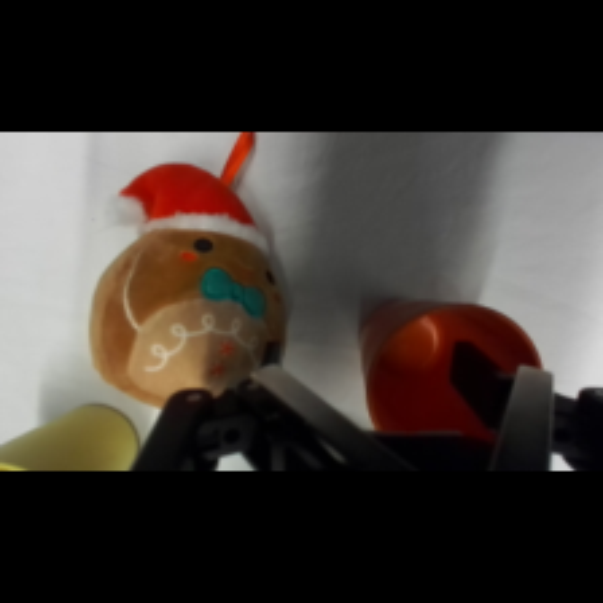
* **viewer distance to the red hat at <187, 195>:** 16 centimeters
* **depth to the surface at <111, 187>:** 20 centimeters
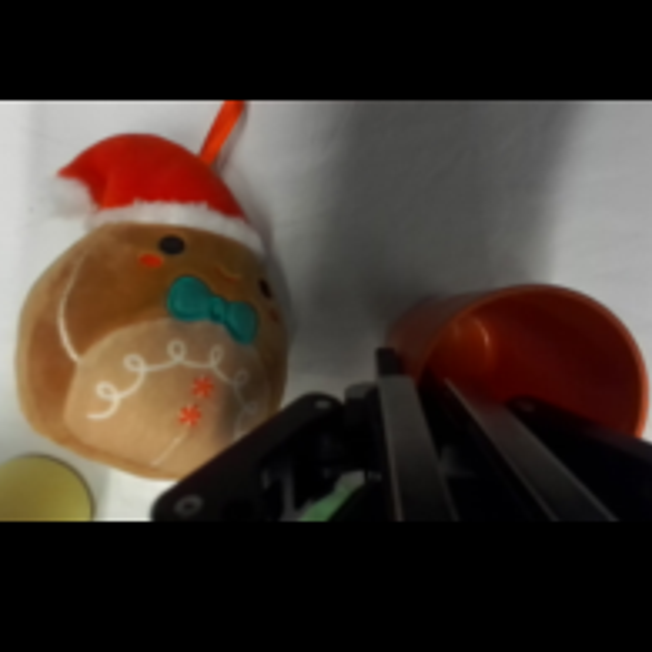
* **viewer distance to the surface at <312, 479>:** 11 centimeters
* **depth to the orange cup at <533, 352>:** 17 centimeters
